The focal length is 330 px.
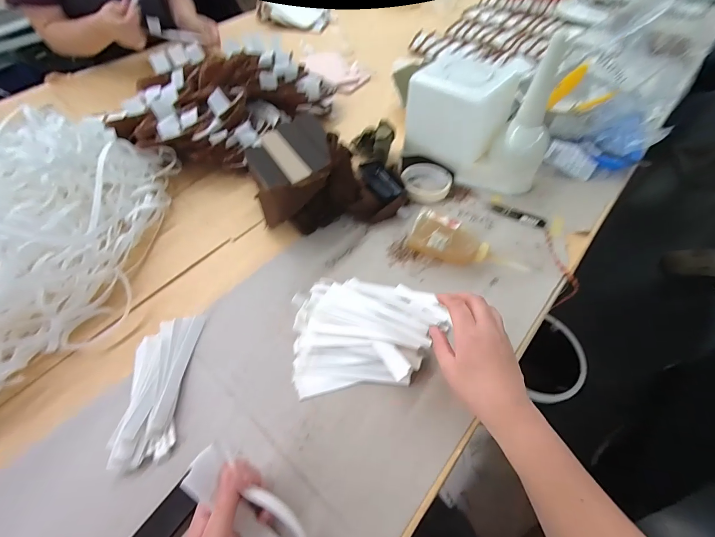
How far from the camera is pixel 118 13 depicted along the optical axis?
0.744m

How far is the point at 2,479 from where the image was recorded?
0.355 meters

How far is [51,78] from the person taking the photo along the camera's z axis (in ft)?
2.784

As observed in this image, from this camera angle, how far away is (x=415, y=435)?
369 millimetres

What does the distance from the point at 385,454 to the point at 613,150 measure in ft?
2.245

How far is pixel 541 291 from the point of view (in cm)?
46.8

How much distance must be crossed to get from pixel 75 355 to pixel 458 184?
654 millimetres

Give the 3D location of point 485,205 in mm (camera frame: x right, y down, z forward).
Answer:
(230, -113, 583)

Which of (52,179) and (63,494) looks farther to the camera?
(52,179)

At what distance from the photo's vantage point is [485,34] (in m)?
0.979

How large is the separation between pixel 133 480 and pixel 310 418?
0.193 metres

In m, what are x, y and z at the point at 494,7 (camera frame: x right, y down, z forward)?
(0.465, -0.882, 1.100)

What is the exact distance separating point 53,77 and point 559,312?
106.90 inches

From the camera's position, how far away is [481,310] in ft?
1.168

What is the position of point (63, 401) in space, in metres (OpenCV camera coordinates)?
(-0.366, 0.166, 0.405)

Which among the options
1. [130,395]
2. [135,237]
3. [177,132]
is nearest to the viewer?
[130,395]

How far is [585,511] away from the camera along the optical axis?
273mm

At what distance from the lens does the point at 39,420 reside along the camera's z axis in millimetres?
394

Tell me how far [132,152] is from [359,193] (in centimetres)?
41.8

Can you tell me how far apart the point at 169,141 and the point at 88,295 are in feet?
1.001

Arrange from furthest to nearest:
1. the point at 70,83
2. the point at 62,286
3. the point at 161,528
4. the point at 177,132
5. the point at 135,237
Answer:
the point at 70,83 → the point at 177,132 → the point at 135,237 → the point at 62,286 → the point at 161,528

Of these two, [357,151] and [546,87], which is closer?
[546,87]
